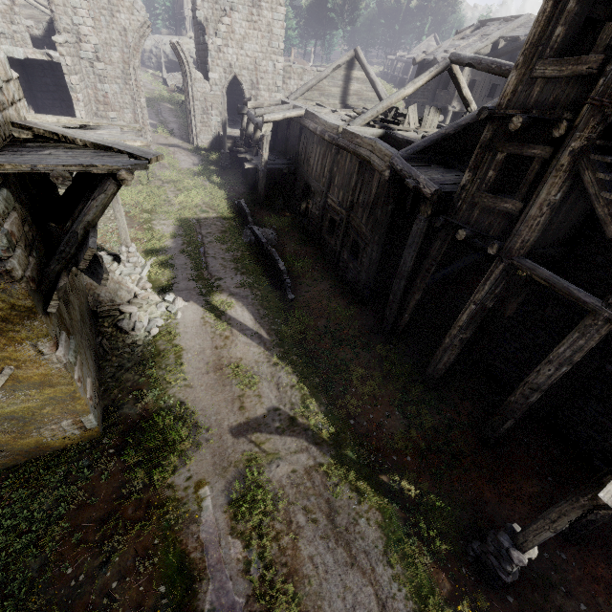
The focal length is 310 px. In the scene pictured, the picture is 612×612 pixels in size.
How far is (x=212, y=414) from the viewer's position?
8.64 m

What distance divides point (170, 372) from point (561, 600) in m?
11.0

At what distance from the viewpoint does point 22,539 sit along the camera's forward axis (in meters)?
6.18

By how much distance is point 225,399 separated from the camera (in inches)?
357

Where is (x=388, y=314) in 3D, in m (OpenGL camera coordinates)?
(3.18, -0.31, -11.75)

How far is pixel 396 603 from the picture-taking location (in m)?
6.05

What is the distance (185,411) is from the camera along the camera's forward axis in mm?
8641

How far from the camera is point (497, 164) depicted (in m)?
7.86

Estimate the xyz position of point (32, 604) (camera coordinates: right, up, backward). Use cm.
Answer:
(-504, -550, -563)

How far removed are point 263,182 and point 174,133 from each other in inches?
588

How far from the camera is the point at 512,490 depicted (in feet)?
26.8

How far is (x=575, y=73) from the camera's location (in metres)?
6.25

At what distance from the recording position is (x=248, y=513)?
6852 millimetres

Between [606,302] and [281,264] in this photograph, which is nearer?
[606,302]

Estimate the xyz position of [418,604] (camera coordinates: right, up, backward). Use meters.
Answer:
(2.25, -5.98, -6.12)

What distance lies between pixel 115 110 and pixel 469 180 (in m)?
25.8

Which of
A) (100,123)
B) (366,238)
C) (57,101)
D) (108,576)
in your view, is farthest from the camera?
(57,101)

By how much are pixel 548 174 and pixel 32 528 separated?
1327 centimetres

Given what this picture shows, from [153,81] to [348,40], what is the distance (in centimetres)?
4841

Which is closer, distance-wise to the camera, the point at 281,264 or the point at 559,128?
the point at 559,128

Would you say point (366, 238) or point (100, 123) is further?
point (366, 238)

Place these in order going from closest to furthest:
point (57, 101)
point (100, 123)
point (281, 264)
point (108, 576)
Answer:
point (108, 576), point (100, 123), point (281, 264), point (57, 101)

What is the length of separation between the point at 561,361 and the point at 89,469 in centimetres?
1129
